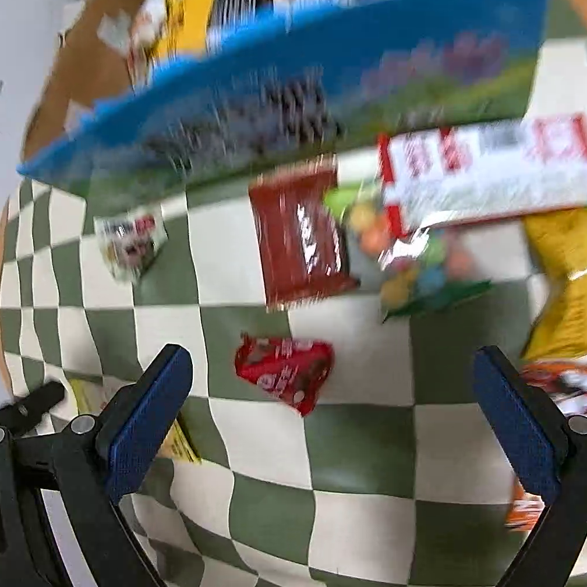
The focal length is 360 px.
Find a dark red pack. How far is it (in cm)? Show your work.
Location: (301, 234)
Edges: (290, 170), (313, 299)
Apparent size = √((313 − 290)² + (299 − 170)²) = 131 px
True size ≈ 9.0 cm
Distance = focal length × true size / apparent size = 360 × 9.0 / 131 = 24.7 cm
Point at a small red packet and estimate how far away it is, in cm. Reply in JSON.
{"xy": [286, 368], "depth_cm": 22.5}
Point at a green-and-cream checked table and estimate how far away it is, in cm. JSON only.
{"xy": [362, 441], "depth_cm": 22.0}
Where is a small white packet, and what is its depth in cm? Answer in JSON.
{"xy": [132, 243], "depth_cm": 27.9}
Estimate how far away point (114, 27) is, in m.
0.285
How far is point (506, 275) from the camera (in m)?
0.198
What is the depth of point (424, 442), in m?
0.205
